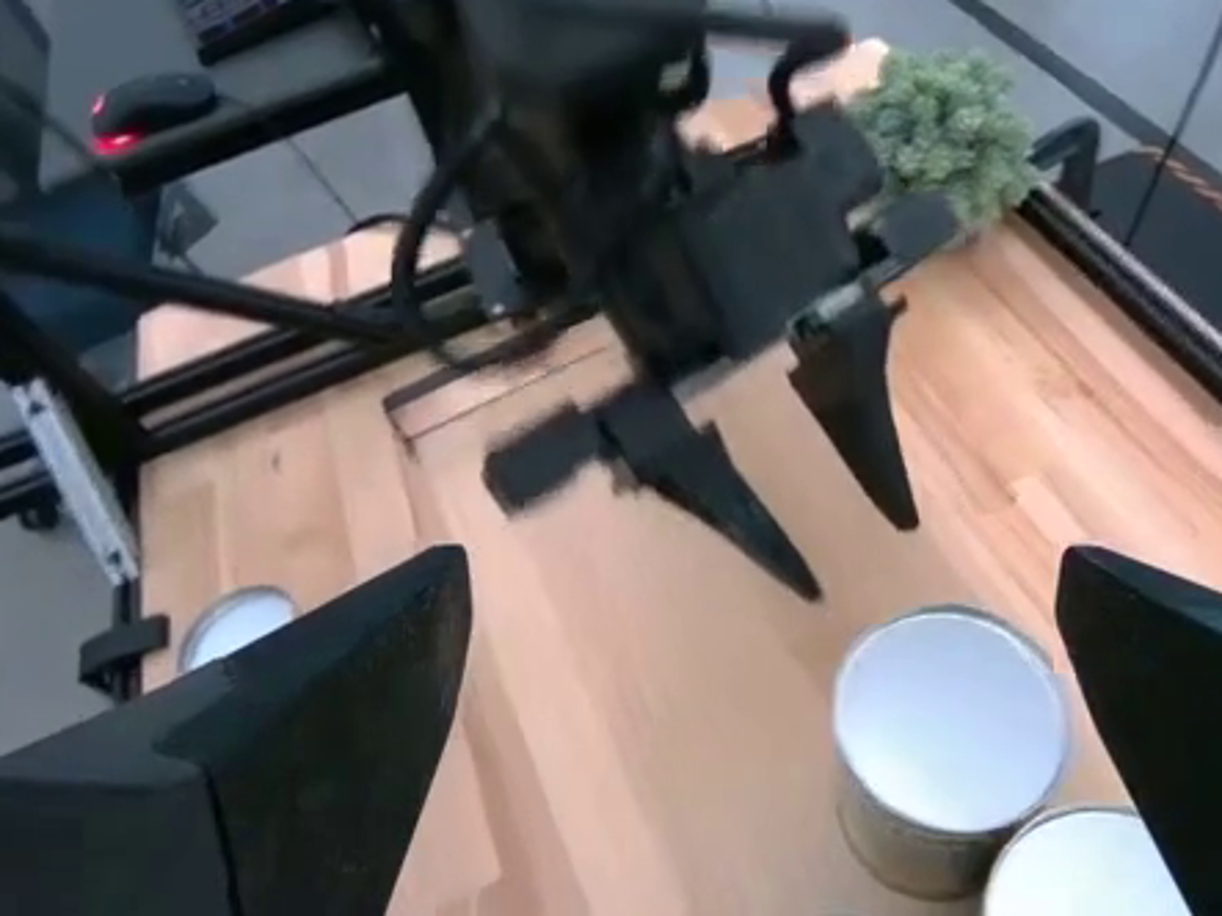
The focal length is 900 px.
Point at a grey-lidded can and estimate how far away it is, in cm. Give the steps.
Location: (950, 693)
Endpoints: (839, 753), (1068, 753)
Size in the image = 1068 − 839 = 229 px
Actual size ≈ 6.2 cm
Distance from the camera = focal length × actual size / size in the image = 900 × 6.2 / 229 = 24.4 cm
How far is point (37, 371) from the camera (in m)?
0.611
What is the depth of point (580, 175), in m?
0.281
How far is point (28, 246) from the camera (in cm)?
55.6
